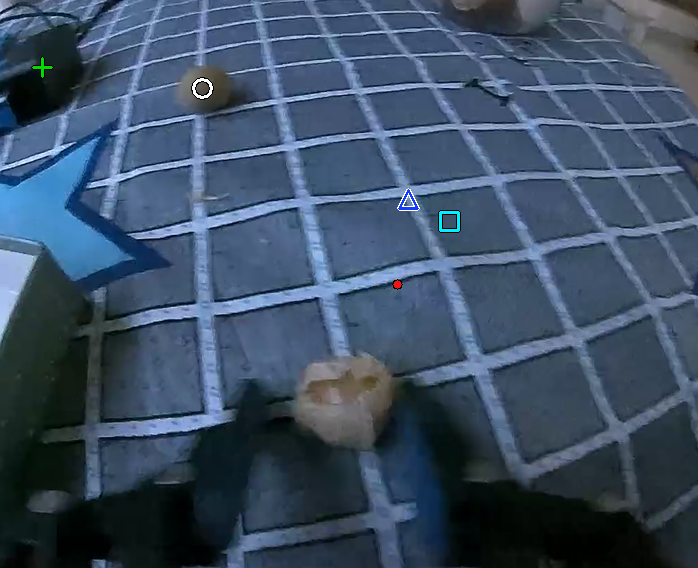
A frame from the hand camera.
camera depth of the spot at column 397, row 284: 15.0 cm
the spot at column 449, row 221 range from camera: 16.7 cm
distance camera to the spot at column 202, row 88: 18.9 cm
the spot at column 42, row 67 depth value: 18.7 cm
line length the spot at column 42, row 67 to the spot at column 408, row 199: 23.2 cm
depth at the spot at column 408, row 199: 17.2 cm
